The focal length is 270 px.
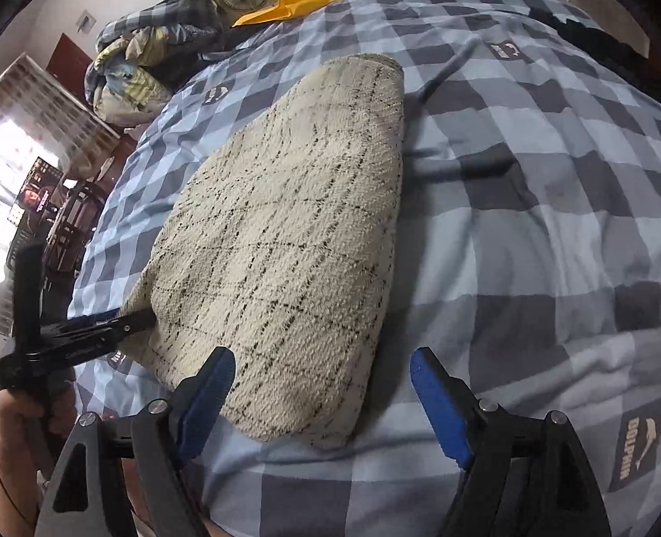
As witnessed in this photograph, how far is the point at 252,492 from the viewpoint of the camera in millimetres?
114

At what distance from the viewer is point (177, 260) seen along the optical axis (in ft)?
0.538

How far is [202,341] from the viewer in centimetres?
13.8

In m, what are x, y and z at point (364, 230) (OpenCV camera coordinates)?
(0.016, -0.017, 0.123)

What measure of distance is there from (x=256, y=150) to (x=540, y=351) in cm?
22.2

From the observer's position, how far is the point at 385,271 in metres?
0.125

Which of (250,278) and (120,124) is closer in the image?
(250,278)

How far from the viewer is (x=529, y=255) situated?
0.367ft

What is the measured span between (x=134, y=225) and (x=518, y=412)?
0.427 meters

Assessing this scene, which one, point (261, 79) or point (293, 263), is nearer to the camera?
point (293, 263)

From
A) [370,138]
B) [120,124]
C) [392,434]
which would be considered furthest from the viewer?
[120,124]

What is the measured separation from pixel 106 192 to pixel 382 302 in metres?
2.414

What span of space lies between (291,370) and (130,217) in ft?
1.206

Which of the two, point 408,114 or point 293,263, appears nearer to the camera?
point 293,263

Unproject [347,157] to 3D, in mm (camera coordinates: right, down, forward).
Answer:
(10, -61, 141)

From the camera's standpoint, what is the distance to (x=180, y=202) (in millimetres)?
201

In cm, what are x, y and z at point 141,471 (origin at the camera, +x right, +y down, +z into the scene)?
(-4.1, 4.4, 3.5)

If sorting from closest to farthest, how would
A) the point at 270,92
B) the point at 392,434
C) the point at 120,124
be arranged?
the point at 392,434, the point at 270,92, the point at 120,124

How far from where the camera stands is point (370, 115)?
0.156 metres

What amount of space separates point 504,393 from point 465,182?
11.7 centimetres

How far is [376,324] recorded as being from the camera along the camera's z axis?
119mm

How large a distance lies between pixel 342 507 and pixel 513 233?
16.7 centimetres

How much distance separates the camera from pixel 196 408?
0.211 ft
